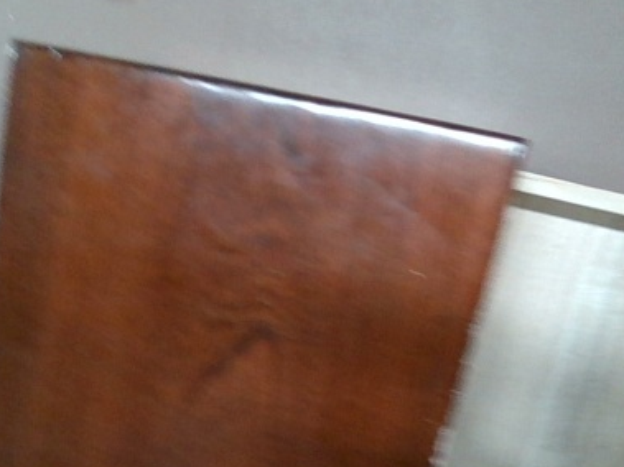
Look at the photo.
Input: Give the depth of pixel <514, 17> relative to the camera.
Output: about 47.8 centimetres
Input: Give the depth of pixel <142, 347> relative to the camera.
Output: about 33.0 centimetres
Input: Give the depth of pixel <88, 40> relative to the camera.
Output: about 54.1 centimetres
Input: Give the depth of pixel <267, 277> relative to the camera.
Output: about 31.3 centimetres
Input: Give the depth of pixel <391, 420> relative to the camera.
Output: about 30.7 centimetres
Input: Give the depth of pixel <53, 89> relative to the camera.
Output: about 32.6 centimetres
